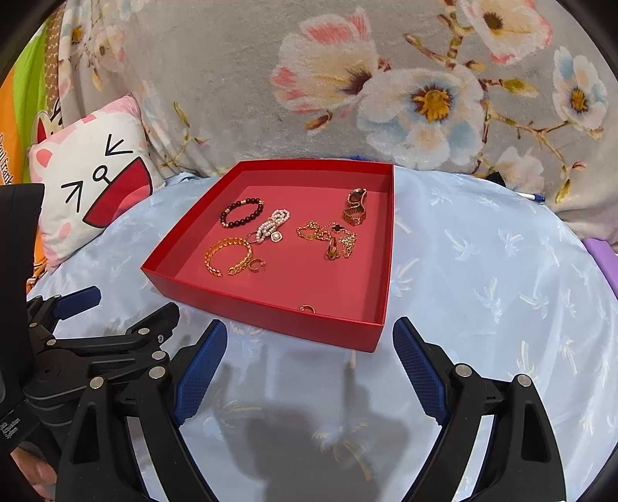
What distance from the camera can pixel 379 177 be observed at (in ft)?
1.033

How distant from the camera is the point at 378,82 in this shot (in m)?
0.283

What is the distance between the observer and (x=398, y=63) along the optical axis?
247 mm

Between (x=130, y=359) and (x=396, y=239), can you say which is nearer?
(x=130, y=359)

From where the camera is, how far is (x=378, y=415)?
0.141 metres

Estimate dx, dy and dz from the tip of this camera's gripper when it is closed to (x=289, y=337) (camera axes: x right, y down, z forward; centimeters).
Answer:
(-1.9, 3.0, 6.8)

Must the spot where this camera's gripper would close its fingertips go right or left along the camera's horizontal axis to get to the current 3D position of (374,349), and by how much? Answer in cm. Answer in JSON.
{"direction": "right", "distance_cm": 4.9}

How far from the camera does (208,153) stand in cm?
45.8

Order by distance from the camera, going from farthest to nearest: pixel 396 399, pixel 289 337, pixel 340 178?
pixel 340 178, pixel 289 337, pixel 396 399

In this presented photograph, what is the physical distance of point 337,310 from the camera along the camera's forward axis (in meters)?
0.213

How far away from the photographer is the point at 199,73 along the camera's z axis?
1.009 ft

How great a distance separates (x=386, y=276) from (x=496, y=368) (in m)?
0.136

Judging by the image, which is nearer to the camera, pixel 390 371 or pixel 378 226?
pixel 390 371

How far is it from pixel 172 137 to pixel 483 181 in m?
0.659

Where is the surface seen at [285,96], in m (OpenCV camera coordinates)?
(-0.043, -0.279, 0.339)

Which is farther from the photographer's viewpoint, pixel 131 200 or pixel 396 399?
pixel 131 200

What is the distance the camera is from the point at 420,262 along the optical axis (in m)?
0.241

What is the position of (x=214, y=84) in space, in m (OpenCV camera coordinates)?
(-0.177, -0.324, 0.327)

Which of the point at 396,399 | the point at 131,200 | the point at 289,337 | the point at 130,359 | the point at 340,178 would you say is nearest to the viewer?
the point at 130,359

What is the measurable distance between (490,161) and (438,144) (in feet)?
0.372

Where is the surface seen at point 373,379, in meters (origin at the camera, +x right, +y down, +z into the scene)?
(0.048, 0.092, 0.163)

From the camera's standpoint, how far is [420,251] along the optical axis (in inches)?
9.87

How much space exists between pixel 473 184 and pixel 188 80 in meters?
0.563

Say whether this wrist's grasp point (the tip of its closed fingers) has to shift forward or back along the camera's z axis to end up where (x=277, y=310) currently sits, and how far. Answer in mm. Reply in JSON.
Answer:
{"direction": "forward", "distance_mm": 37}

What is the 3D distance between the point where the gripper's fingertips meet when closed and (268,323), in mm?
72

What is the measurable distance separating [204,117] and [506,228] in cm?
56.4

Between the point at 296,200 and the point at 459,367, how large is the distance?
1.010 feet
